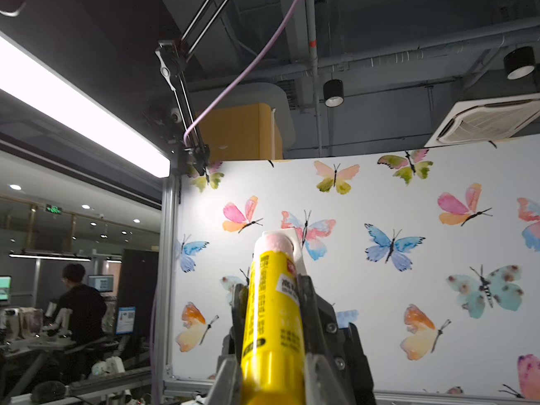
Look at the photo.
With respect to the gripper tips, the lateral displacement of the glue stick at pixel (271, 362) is 0.1 cm to the right.
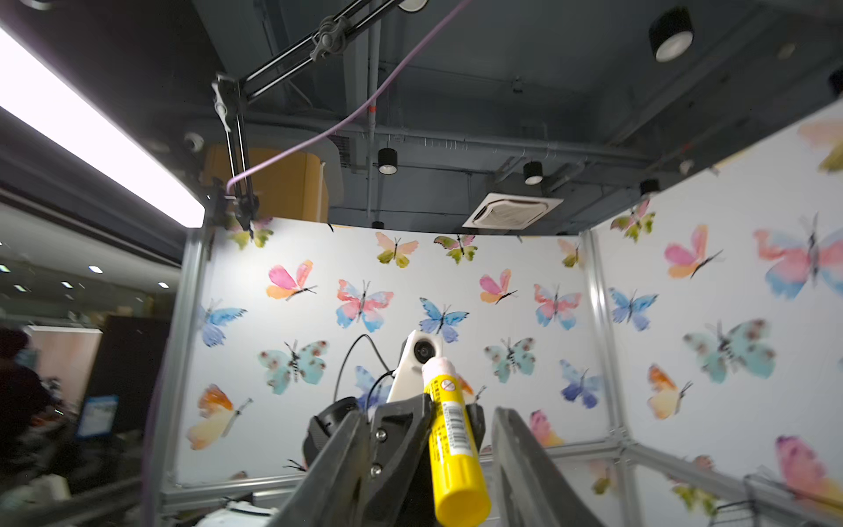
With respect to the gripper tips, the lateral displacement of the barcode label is 1.5 cm to the right.
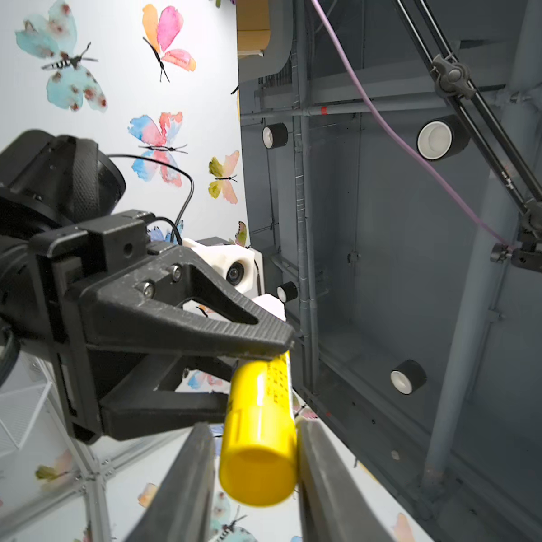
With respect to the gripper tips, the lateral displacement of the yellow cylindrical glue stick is 0.3 cm to the right.
